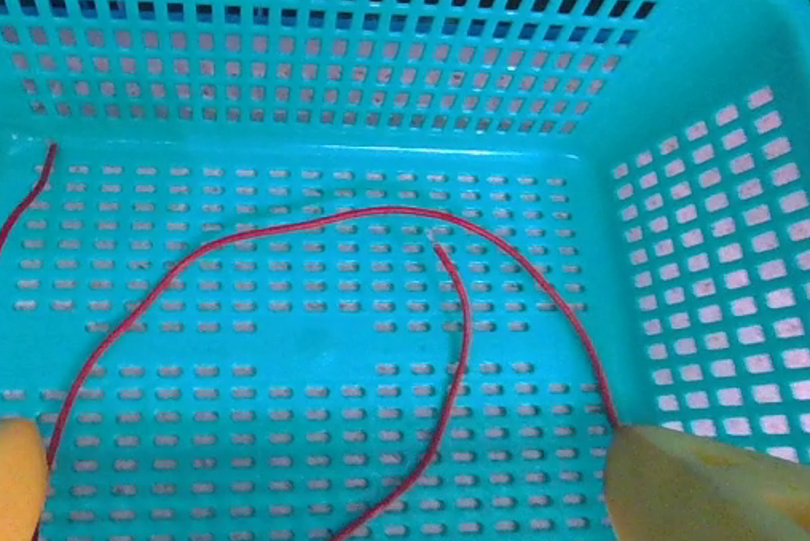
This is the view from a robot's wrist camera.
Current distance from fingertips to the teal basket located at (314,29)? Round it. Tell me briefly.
The gap is 18 cm.
